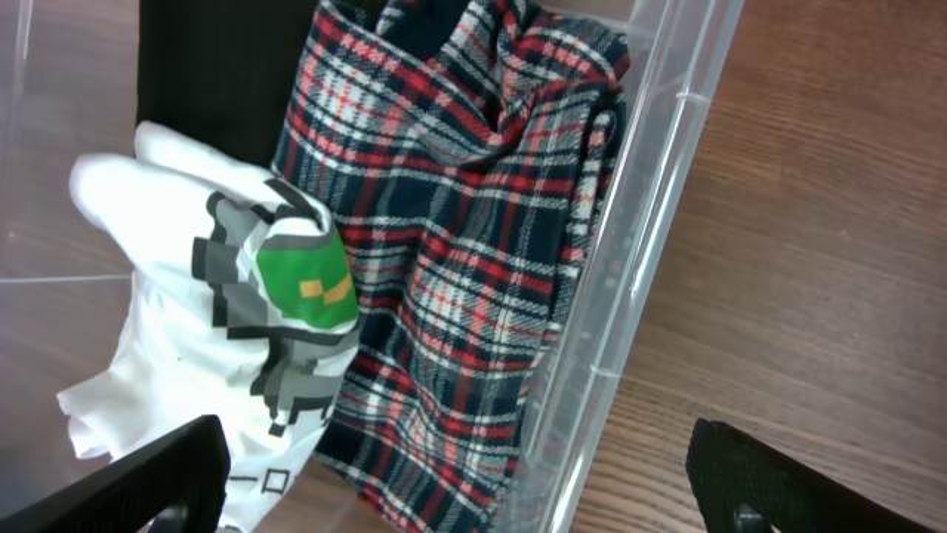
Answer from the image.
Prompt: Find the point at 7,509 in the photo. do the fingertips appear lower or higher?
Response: Higher.

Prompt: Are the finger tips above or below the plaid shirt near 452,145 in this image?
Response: Below.

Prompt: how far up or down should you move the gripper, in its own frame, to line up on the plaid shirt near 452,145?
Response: 3.3 centimetres up.

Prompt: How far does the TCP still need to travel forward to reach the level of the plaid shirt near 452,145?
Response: About 13.0 centimetres.

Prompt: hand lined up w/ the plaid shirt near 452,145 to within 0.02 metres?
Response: Nope.

